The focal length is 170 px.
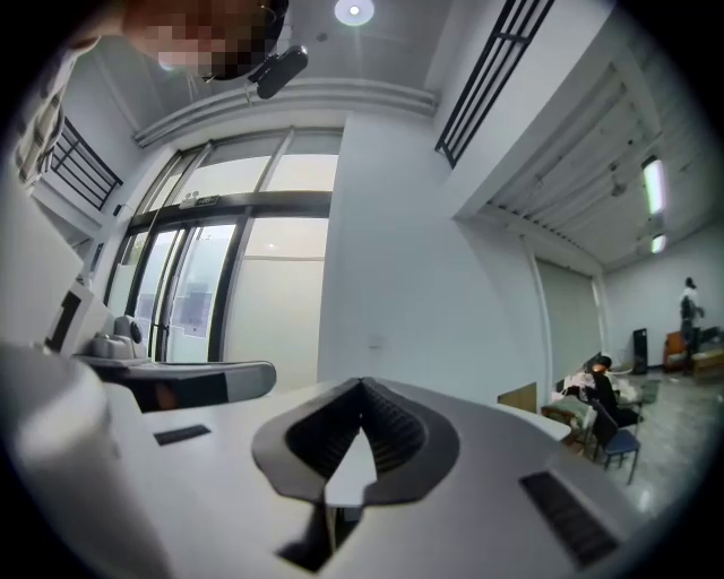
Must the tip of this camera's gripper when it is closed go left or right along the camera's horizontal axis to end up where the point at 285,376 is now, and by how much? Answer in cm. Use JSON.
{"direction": "left", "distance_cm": 62.4}

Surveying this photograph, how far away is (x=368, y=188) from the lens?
1407mm

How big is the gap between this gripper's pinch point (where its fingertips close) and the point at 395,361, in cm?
106.5

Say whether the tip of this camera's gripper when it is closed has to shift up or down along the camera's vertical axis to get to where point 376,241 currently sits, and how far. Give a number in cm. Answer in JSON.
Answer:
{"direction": "up", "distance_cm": 43.9}

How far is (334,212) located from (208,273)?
1.343 metres

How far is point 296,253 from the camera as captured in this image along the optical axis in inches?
59.43

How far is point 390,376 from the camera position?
1.041 m

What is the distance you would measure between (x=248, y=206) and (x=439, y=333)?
84.12 inches

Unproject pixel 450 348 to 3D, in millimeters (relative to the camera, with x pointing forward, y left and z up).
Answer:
(1142, -633, -418)

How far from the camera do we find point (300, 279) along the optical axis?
1.447m

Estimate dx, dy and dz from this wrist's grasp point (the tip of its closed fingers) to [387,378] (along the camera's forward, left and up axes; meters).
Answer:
(0.926, -0.156, -0.507)

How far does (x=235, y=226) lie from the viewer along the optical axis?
1423 mm

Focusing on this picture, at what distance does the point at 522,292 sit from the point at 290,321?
2.264m

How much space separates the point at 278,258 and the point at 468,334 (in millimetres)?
1755

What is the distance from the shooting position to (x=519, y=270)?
1468 millimetres

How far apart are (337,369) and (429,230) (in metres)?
1.309

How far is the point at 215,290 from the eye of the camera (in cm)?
128.0

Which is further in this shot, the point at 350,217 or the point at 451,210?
the point at 451,210

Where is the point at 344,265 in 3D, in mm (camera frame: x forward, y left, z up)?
(1185, 140, 188)

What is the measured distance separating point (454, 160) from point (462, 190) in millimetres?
652

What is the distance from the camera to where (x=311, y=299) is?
1415 mm

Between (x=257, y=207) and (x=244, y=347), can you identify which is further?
(x=257, y=207)

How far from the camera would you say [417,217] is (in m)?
1.399

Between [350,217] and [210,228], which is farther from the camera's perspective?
[210,228]

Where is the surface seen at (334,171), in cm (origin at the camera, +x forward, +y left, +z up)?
(182.7, 37.0, 148.4)
